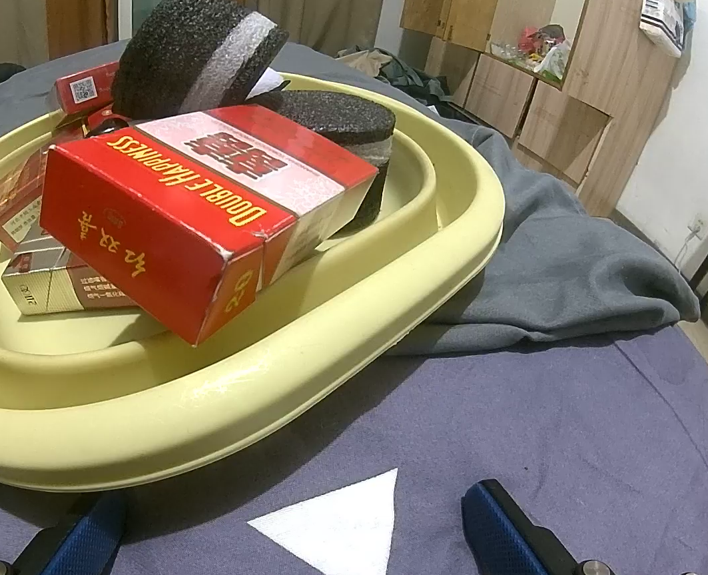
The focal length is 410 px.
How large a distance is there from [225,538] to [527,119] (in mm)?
1748

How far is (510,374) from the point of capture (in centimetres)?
12.2

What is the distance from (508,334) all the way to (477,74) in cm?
180.0

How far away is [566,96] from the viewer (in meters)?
1.282

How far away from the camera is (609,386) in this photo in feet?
0.409

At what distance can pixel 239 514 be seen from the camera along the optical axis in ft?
0.258

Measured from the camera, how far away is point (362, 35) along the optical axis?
167.0 centimetres

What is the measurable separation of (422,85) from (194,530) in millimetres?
1819

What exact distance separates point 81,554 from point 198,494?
0.032m

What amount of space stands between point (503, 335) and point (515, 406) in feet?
0.086

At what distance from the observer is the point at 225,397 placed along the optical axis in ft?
0.200

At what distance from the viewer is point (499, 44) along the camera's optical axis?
1.485 meters

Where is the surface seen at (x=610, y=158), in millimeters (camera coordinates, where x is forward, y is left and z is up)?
(1327, -1001, 547)

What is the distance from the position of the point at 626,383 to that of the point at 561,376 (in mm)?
34

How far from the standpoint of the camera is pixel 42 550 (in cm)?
4.8

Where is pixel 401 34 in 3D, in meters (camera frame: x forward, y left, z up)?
(1.784, -0.279, 1.283)

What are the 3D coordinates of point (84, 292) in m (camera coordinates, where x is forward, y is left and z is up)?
(0.102, 0.078, 0.002)

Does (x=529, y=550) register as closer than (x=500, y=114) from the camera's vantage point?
Yes

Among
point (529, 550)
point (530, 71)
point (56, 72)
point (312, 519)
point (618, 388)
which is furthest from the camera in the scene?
point (530, 71)

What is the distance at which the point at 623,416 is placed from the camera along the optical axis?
0.116 metres

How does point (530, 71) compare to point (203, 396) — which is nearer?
point (203, 396)

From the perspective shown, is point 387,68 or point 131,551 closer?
point 131,551

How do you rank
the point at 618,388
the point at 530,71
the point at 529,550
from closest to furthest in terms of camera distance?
the point at 529,550
the point at 618,388
the point at 530,71
